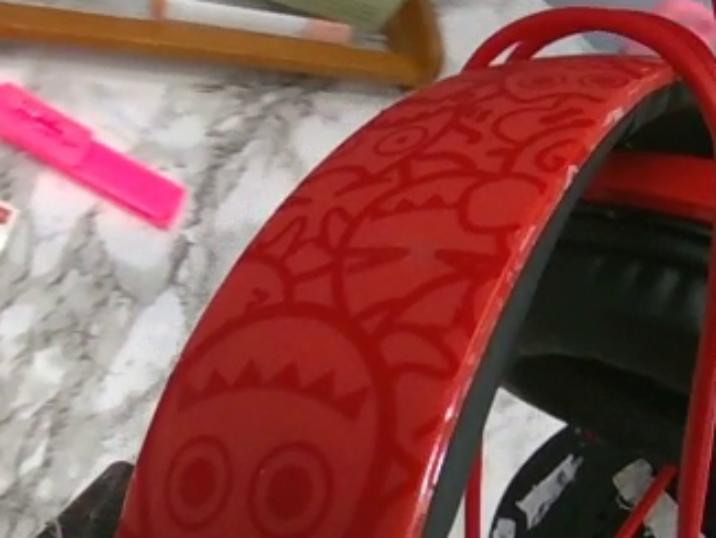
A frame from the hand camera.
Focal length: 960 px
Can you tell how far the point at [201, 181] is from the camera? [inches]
20.4in, roughly.
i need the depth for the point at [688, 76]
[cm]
14.0cm, roughly.
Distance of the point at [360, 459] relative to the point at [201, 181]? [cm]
I'd say 43.9cm.
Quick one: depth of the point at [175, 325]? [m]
Maybe 0.470m.
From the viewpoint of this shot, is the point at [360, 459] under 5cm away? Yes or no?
no
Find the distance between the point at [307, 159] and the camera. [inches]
It's about 22.2in away.
